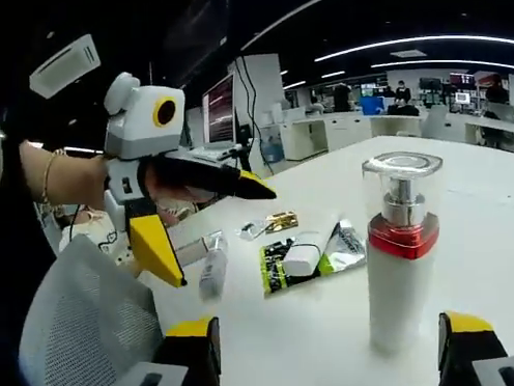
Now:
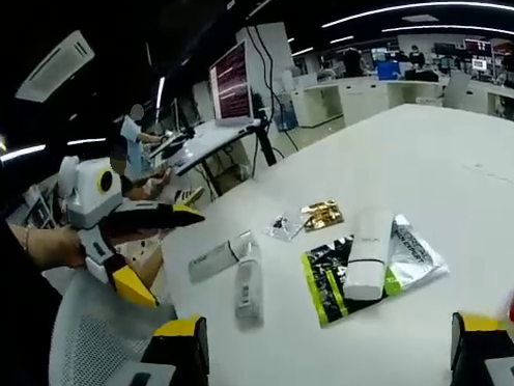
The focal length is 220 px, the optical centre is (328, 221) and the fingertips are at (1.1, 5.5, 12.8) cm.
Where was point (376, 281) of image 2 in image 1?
[308, 259]
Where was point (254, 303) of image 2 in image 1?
[215, 280]
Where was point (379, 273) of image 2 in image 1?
[313, 254]
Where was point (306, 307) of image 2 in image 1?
[256, 285]
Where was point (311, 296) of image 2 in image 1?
[261, 277]
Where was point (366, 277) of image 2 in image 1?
[300, 255]
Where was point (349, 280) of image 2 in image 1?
[287, 258]
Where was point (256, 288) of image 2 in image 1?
[219, 270]
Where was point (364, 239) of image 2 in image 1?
[307, 231]
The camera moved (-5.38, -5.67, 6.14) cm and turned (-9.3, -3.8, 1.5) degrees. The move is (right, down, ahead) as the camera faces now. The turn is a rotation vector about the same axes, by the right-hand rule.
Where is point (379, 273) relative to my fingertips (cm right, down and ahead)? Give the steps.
In image 1: (313, 254)
Lens distortion: small
With the camera's turn undone = (313, 254) rotated by (9.3, 3.8, -1.5) degrees = (328, 218)
Disparity in y = 218 - 273 = -55 px
Pixels from centre = 218 - 221 = -3 px
Depth = (focal length · move down - pixels from centre · move ahead) / disparity = (220 · (-5.67) - (-3) · 6.14) / (-55) = (-1247.4 - (-18.42)) / (-55) = -1228.98 / (-55) = 22.3 cm
Right of the camera ≈ 5.4 cm
Down from the camera ≈ 5.5 cm
Offset = (right, down, depth) - fingertips = (5.4, 5.5, 22.3) - (1.1, 5.5, 12.8) = (4.3, 0.0, 9.5) cm
Between the fingers? no
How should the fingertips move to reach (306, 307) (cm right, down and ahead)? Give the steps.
In image 1: (256, 285)
Lens distortion: small
With the camera's turn undone = (256, 285) rotated by (9.3, 3.8, -1.5) degrees = (275, 248)
Disparity in y = 248 - 307 = -59 px
Pixels from centre = 248 - 221 = 27 px
Depth = (focal length · move down - pixels from centre · move ahead) / disparity = (220 · (-5.67) - 27 · 6.14) / (-59) = (-1247.4 - 165.78) / (-59) = -1413.18 / (-59) = 24.0 cm
Right of the camera ≈ -2.6 cm
Down from the camera ≈ 10.0 cm
Offset = (right, down, depth) - fingertips = (-2.6, 10.0, 24.0) - (1.1, 5.5, 12.8) = (-3.7, 4.5, 11.2) cm
Between the fingers? no
